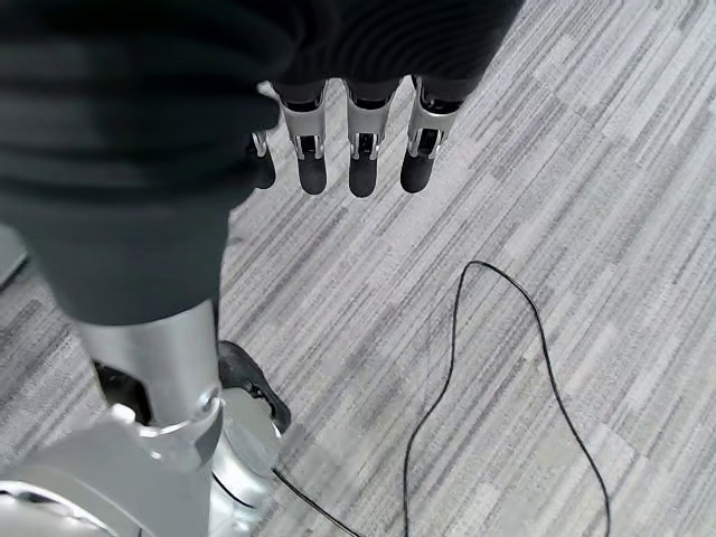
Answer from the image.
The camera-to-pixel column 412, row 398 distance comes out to 0.61 m.
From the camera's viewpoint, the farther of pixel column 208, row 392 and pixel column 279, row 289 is pixel column 279, row 289.
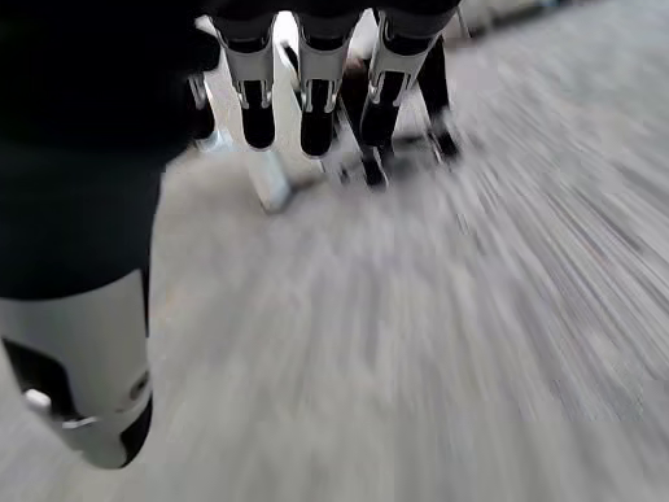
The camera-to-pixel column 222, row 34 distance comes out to 0.13 m.
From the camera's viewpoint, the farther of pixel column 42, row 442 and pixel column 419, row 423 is pixel column 42, row 442.
